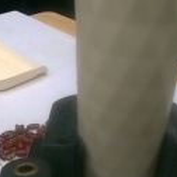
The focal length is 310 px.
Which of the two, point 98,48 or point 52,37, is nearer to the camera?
point 98,48

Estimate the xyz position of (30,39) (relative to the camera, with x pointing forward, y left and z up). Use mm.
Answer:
(586, 110, 91)

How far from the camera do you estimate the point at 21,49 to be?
0.55 metres

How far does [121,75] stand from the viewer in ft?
0.22

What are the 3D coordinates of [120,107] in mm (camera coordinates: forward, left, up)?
(70, -7, -4)

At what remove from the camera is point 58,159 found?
7.6cm

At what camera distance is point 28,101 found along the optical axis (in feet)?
1.36

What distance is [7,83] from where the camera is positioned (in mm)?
436

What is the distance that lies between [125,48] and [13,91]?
388 millimetres

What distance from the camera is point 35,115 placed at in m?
0.39

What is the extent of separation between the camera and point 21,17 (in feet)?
2.23

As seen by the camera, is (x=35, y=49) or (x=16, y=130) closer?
(x=16, y=130)

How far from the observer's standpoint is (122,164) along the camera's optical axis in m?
0.08

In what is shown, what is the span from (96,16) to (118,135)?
29 millimetres

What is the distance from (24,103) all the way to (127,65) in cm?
36.1

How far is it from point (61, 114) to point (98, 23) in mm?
38
